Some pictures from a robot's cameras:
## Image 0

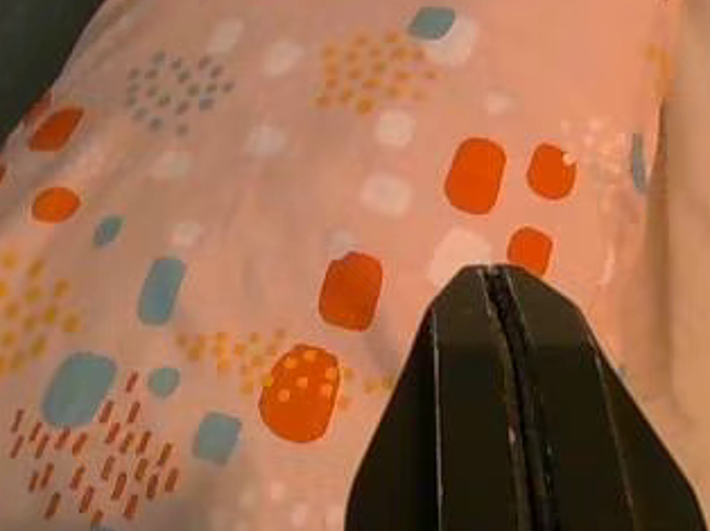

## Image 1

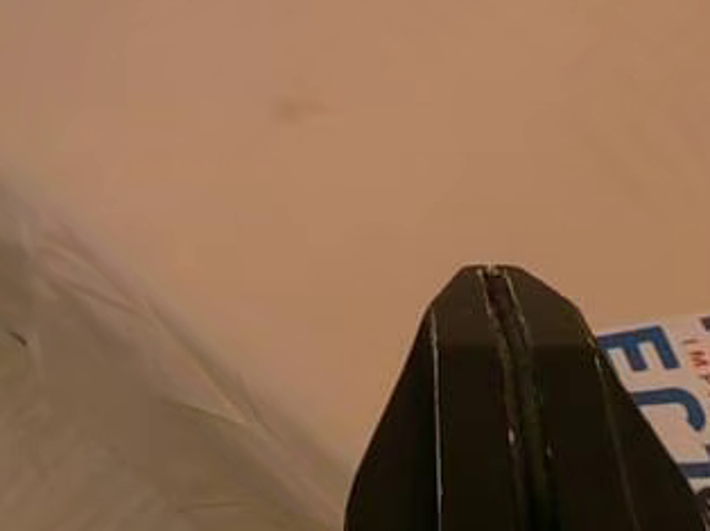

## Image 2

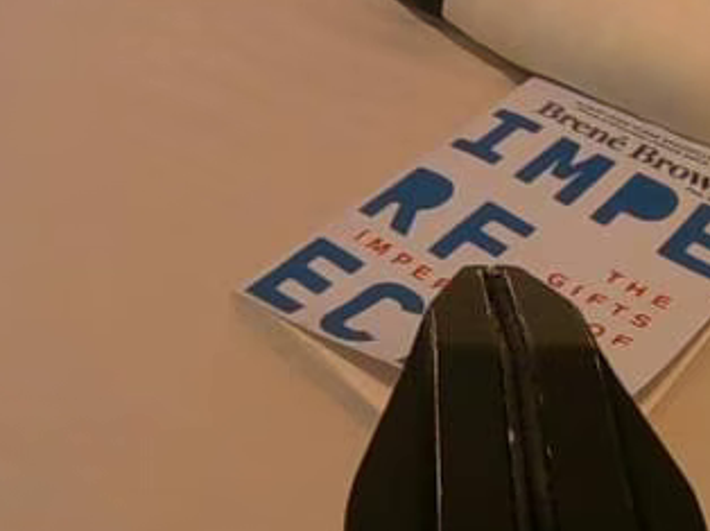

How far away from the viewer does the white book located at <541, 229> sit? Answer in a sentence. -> I'd estimate 0.352m.
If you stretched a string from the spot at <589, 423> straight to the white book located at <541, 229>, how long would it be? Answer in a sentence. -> I get 0.280m.
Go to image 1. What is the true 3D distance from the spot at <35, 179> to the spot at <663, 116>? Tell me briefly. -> About 0.355m.
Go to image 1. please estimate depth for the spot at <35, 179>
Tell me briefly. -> About 0.535m.
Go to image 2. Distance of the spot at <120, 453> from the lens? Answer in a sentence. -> I'd say 0.314m.
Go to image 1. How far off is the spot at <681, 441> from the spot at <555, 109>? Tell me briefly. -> Approximately 0.211m.
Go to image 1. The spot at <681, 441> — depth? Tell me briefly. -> About 0.377m.
